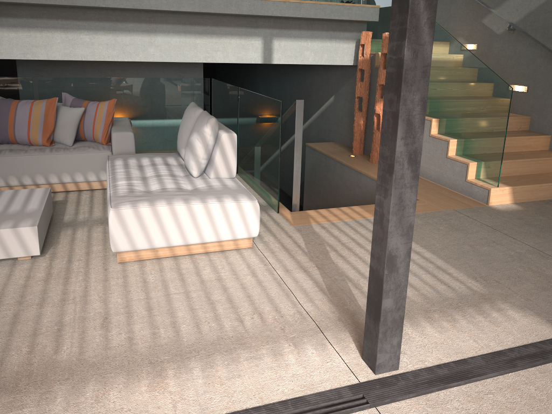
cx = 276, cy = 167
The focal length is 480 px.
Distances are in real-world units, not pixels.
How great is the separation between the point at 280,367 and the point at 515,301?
1.54m

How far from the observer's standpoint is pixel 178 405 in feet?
6.30

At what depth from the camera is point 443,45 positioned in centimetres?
516

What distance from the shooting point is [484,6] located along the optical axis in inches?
249

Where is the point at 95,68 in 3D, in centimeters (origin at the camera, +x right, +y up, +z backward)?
(-265, 145, -701)

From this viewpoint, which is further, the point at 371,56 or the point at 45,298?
the point at 371,56

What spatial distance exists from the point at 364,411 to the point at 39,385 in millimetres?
1364

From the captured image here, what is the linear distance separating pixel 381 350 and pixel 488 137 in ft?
10.4

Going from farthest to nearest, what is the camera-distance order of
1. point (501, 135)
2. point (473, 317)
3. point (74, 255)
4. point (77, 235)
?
point (501, 135) > point (77, 235) > point (74, 255) > point (473, 317)

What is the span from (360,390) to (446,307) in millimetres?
927

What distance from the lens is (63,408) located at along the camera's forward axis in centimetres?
189

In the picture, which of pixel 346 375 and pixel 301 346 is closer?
pixel 346 375

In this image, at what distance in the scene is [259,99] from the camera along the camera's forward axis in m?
4.50

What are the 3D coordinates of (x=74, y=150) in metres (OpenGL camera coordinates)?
(-1.92, 0.16, -4.54)

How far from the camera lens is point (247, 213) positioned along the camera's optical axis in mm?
3290

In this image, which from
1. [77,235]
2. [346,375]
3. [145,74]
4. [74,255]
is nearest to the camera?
[346,375]

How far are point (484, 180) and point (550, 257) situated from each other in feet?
4.57

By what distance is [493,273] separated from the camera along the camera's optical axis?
3.15 m

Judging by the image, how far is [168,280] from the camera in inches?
116

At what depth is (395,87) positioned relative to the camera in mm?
1861

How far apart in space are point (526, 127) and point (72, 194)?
16.9 feet

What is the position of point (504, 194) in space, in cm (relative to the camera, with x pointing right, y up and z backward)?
(220, -26, -458)

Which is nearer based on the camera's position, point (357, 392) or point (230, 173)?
point (357, 392)
